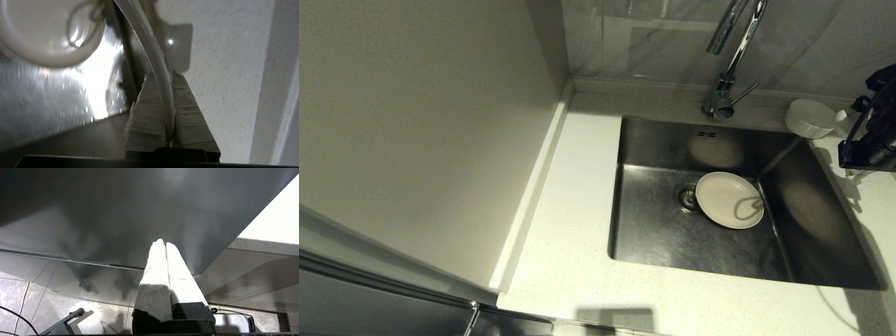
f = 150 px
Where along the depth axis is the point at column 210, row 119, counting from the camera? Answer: Somewhere near 9.5 in.
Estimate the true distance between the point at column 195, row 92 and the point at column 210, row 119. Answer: It comes to 2.3 in.
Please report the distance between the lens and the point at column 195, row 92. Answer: 8.6 in, roughly.
